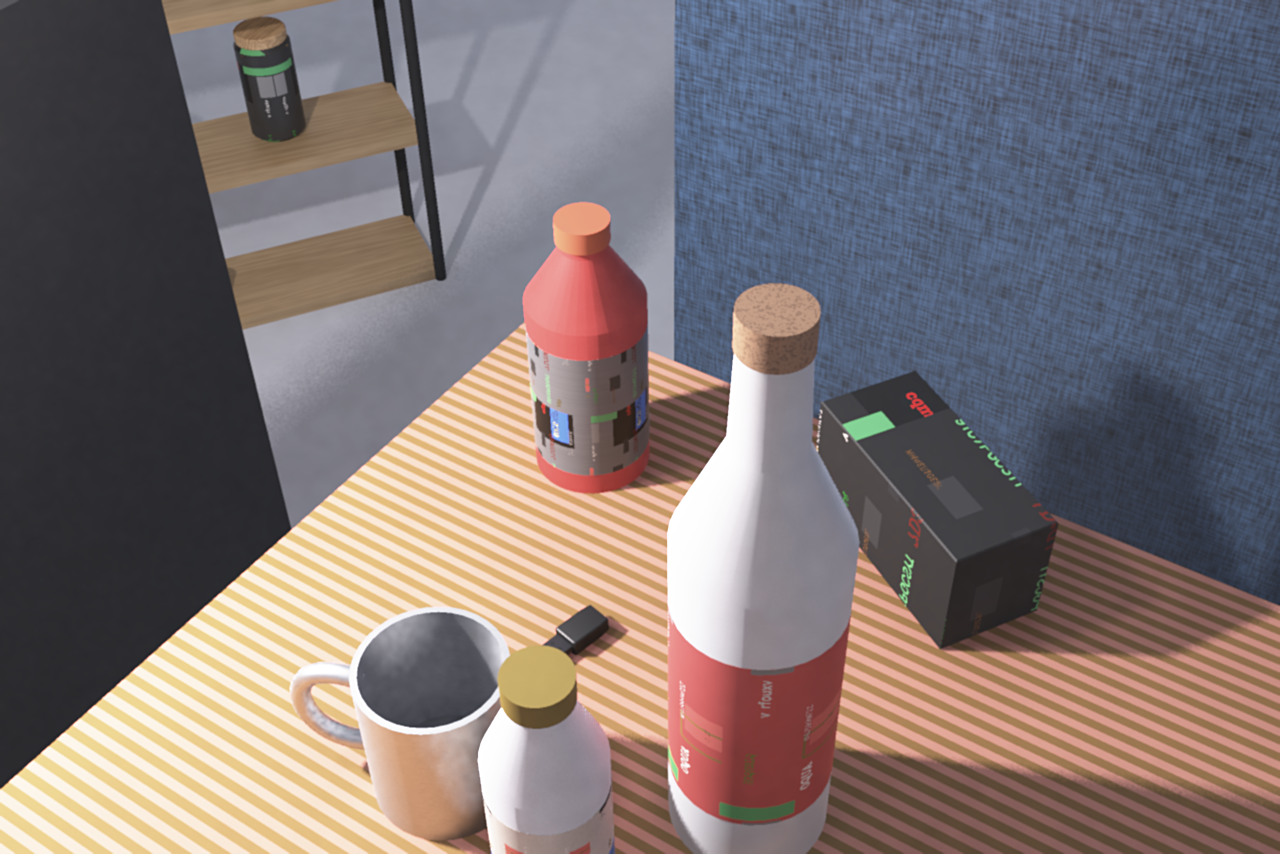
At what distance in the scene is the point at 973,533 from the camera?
760 millimetres

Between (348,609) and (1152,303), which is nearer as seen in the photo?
(348,609)

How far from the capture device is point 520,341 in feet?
3.238

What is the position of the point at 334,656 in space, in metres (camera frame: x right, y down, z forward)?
(-0.161, 0.121, 0.795)

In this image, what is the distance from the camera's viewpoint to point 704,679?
0.613 metres

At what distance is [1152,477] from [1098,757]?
35.8cm

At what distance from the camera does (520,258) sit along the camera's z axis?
88.18 inches

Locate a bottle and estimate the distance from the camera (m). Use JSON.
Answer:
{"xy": [545, 762], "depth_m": 0.581}

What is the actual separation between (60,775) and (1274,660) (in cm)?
62.0

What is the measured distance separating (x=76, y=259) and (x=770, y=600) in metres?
0.716

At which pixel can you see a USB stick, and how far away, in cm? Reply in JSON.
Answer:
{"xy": [579, 631], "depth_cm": 79.2}

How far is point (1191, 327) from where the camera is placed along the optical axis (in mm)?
961

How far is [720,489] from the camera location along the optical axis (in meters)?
0.566

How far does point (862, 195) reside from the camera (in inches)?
41.21

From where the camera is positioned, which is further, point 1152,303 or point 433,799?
point 1152,303

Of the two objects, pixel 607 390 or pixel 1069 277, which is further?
pixel 1069 277

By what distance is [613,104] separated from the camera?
2563mm

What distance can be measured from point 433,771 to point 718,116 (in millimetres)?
571

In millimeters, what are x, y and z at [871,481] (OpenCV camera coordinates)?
(124, 29, 807)
